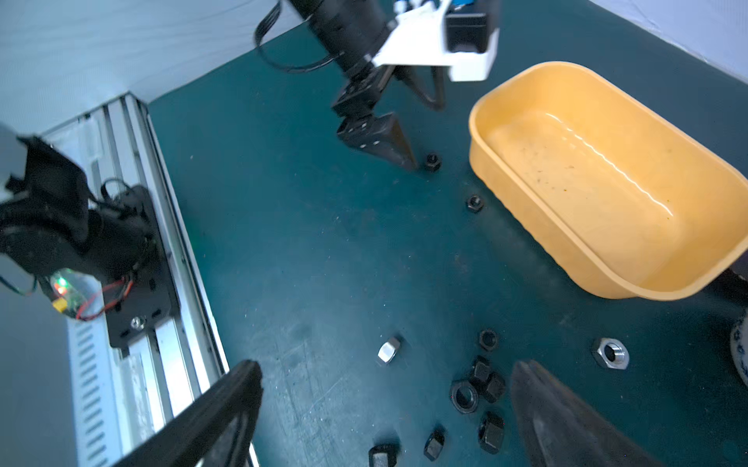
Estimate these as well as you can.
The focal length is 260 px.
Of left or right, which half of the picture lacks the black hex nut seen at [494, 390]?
Left
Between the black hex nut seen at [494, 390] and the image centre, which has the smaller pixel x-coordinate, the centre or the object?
The centre
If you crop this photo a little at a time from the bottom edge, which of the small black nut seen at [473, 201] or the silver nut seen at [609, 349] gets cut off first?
The silver nut
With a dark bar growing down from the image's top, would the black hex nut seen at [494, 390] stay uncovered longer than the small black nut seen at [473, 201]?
Yes
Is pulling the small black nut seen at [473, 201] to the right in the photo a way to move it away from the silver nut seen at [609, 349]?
No
